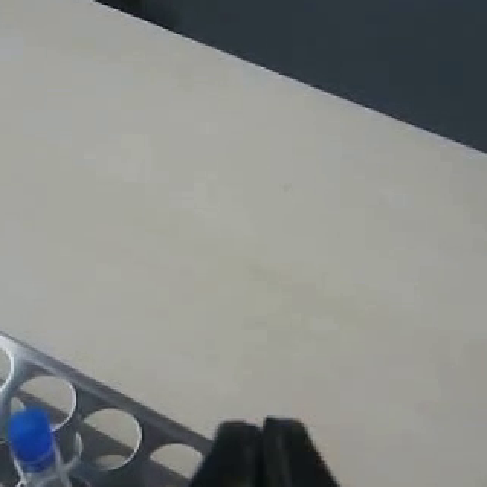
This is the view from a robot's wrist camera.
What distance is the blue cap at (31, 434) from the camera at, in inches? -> 8.4 in
